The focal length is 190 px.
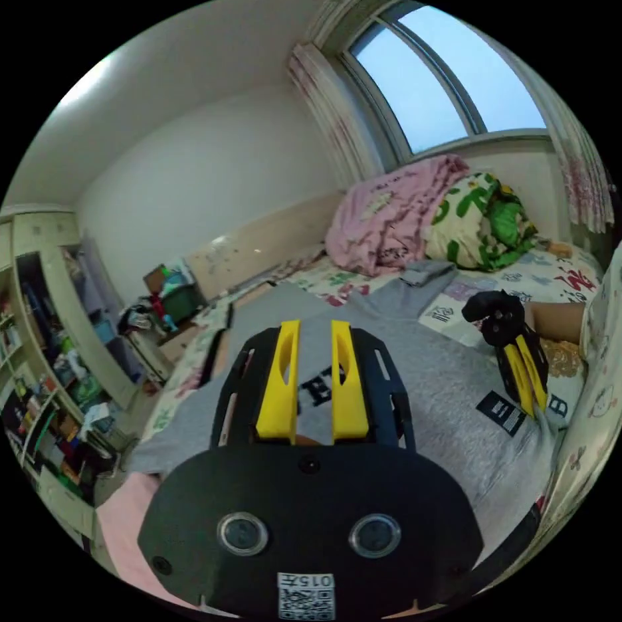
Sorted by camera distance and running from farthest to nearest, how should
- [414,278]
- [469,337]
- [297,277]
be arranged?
[297,277], [414,278], [469,337]

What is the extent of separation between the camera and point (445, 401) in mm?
252

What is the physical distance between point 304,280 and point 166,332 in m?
1.82

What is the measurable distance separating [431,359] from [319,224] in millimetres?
2324

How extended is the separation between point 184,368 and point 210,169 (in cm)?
242.7

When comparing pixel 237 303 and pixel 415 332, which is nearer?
pixel 415 332

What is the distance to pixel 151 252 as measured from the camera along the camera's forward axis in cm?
189.4

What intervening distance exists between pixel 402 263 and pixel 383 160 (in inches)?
57.08

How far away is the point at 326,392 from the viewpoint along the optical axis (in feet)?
1.27

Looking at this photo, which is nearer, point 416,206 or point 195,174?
point 416,206

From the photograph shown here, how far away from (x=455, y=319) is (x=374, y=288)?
1.320ft

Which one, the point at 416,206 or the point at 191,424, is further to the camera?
the point at 416,206

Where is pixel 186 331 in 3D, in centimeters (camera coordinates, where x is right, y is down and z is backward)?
(-128.9, 19.8, -168.2)

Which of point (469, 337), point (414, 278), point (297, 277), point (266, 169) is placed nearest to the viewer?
point (469, 337)

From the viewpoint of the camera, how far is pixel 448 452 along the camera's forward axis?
0.586 ft

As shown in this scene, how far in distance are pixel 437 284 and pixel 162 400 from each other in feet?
4.31

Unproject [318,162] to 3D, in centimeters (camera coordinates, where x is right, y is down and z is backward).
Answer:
(9.6, -204.1, -211.0)

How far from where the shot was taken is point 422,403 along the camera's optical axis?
10.64 inches

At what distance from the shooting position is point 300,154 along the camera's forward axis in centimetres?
202.2

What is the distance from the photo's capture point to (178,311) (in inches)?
72.61

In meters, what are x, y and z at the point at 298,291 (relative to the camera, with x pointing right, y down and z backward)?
(-0.082, -0.124, -1.176)

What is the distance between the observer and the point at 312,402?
377mm

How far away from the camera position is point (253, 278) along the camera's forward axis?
2195mm
